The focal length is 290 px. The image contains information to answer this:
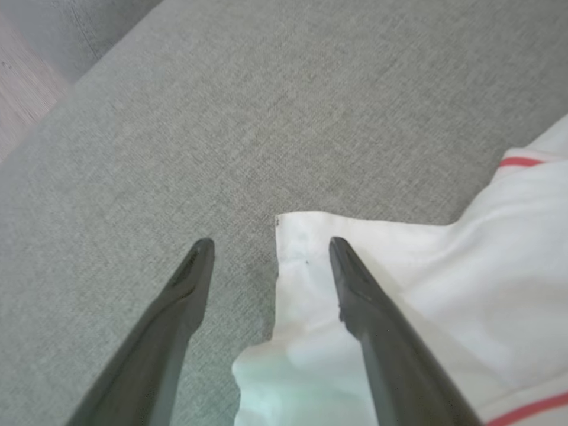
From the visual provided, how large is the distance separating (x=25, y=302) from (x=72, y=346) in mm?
38

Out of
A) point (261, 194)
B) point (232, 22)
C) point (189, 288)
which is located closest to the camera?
point (189, 288)

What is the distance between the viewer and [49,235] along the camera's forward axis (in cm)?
13.9

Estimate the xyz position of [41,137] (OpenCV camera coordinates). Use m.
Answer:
(-0.142, -0.044, 0.160)

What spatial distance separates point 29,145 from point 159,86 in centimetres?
8.8

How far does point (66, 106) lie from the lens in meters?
0.163

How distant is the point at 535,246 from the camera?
93mm

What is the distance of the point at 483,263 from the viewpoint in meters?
0.095

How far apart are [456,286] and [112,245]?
5.60 inches

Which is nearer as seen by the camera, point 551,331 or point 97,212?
point 551,331

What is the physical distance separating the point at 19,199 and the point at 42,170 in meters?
0.021

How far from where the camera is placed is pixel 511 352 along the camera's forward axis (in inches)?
3.50

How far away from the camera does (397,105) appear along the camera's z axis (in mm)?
125

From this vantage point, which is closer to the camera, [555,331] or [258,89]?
[555,331]

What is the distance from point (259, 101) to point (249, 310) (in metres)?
0.094

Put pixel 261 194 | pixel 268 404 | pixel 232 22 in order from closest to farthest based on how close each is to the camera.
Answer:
1. pixel 268 404
2. pixel 261 194
3. pixel 232 22

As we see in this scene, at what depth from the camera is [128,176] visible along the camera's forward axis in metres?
0.139

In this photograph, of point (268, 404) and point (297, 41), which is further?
point (297, 41)

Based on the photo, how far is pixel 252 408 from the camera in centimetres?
10.2

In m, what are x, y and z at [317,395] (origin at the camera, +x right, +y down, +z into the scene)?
(0.012, 0.064, 0.097)

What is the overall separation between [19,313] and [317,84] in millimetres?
182

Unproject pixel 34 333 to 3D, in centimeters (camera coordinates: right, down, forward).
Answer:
(-11.9, 5.8, 12.6)

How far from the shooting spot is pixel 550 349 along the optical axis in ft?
0.286
